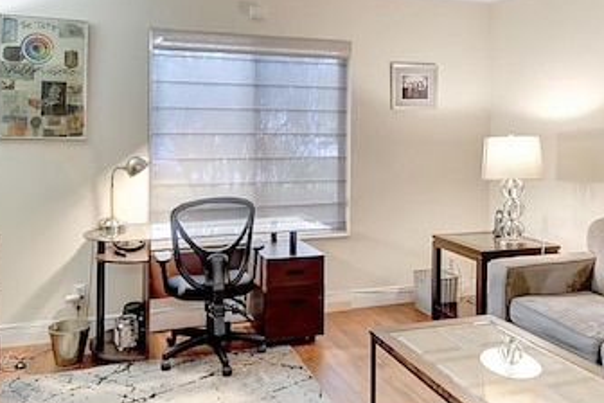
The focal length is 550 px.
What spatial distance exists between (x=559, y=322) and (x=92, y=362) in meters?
2.60

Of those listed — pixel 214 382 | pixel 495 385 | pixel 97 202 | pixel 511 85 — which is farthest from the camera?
pixel 511 85

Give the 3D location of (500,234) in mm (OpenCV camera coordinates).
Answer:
(1427, 230, 3997)

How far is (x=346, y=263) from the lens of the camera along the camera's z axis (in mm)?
4311

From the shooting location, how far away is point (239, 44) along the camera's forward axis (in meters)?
3.84

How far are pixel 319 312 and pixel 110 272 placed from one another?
141 cm

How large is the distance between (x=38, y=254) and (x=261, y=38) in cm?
209

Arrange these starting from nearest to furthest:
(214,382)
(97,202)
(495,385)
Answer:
1. (495,385)
2. (214,382)
3. (97,202)

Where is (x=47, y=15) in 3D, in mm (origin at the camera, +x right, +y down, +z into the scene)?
(-1621, -1190, 3393)

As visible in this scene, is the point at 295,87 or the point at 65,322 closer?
the point at 65,322

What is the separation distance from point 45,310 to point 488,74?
3814 millimetres

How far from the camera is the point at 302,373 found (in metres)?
3.14

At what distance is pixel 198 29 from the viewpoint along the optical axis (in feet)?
12.3

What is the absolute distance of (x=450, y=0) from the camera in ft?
14.4

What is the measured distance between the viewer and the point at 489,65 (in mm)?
4573

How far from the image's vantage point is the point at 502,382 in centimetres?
214

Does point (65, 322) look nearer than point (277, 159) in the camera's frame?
Yes

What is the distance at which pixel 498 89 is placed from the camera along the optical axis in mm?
4515

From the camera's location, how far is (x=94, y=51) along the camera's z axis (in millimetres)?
3518

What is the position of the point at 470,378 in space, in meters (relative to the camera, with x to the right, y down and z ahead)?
(0.64, 0.67, 2.16)

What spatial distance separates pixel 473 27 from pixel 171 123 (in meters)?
2.60

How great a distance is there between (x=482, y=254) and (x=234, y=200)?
161cm

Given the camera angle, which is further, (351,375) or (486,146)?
(486,146)
